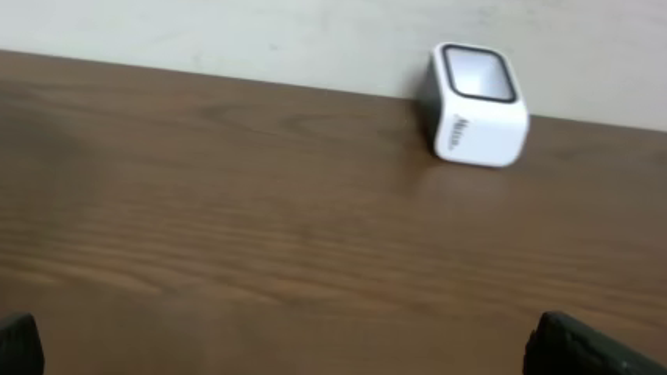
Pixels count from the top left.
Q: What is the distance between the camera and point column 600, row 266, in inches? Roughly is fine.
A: 17 inches
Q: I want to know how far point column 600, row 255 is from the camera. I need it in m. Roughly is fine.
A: 0.45 meters
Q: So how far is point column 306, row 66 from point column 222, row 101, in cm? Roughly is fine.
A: 12 centimeters
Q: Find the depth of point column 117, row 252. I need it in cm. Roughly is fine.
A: 33 centimeters
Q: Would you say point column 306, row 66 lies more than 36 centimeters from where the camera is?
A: yes
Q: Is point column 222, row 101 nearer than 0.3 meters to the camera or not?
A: no
